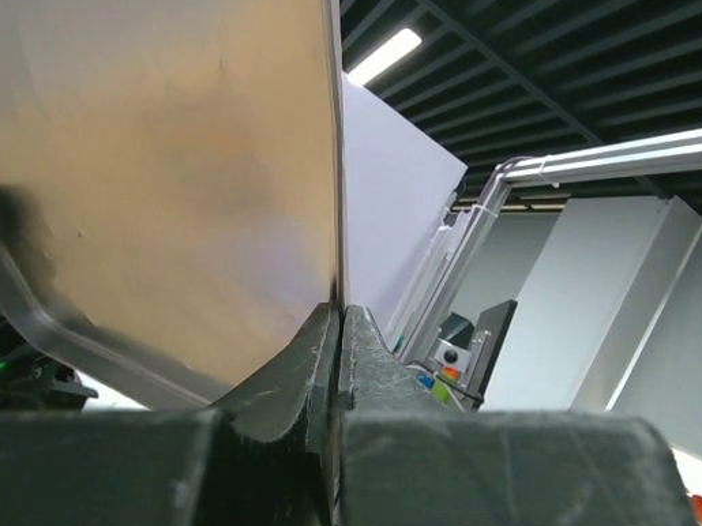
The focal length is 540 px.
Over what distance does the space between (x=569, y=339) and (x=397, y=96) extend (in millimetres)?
2264

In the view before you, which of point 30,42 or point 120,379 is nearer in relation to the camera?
point 30,42

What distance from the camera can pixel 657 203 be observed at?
3797 millimetres

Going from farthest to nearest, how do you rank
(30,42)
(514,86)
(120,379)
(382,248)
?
(514,86) → (382,248) → (120,379) → (30,42)

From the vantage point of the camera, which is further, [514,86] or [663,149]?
[514,86]

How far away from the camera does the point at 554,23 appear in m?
2.74

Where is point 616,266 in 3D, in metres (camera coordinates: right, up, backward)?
(1.959, -0.025, -3.867)

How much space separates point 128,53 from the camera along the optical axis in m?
0.15

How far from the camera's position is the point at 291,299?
15.6 centimetres

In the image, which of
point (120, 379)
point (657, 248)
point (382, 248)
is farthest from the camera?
point (657, 248)

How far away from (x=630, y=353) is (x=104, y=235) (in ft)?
13.84

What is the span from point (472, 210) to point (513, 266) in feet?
13.67

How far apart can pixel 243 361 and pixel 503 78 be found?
342.9 cm

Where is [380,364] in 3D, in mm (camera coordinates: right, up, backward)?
(6, -19, -98)

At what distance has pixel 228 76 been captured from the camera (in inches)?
5.30

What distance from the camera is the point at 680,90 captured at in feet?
8.96

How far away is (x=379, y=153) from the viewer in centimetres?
92.3

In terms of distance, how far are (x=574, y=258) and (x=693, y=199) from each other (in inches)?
37.03

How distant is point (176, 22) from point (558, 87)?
11.339ft

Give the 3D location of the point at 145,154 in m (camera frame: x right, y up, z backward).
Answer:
(-0.063, 0.033, -0.163)

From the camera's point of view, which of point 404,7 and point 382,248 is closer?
point 382,248

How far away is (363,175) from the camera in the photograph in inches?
35.98

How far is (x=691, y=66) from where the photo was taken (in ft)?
8.28
